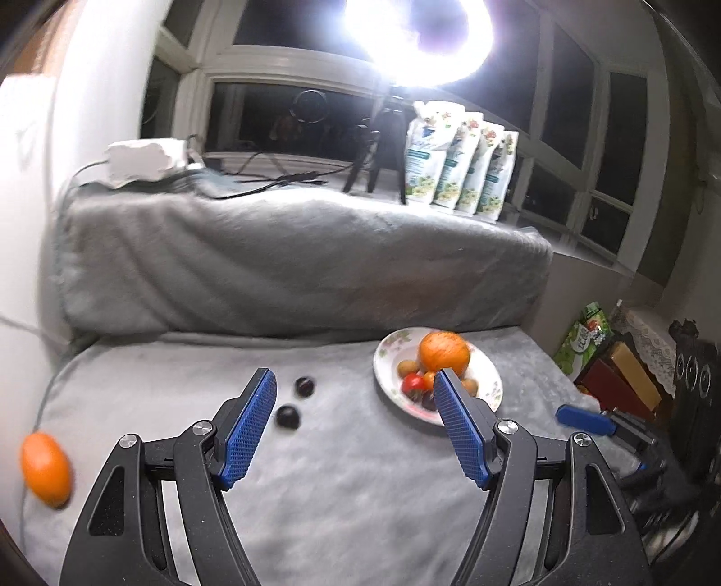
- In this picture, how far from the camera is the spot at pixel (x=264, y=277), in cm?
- ~30.9 centimeters
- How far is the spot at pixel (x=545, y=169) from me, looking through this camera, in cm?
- ~123.6 centimeters
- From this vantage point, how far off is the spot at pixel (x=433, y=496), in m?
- ~0.215 meters
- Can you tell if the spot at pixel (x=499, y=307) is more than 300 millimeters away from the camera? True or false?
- true
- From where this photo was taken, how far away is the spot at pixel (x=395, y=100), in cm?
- ~35.6 centimeters
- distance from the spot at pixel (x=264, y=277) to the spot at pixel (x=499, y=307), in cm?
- ~42.0 centimeters
